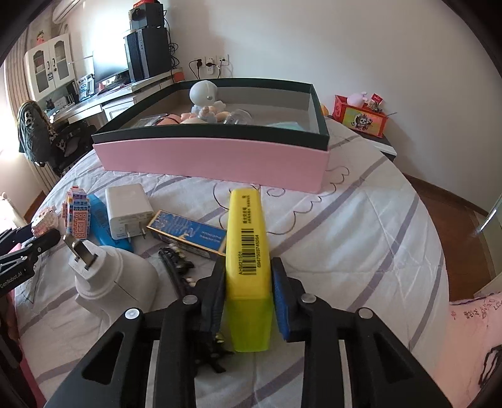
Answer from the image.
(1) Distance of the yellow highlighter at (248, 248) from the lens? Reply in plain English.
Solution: The yellow highlighter at (248, 248) sits 10.7 centimetres from the camera.
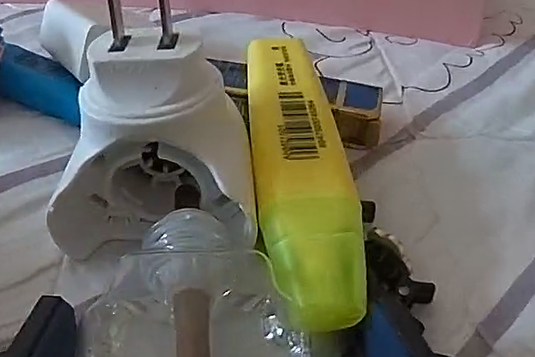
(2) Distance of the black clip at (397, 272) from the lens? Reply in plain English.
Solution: The black clip at (397, 272) sits 12.3 centimetres from the camera.
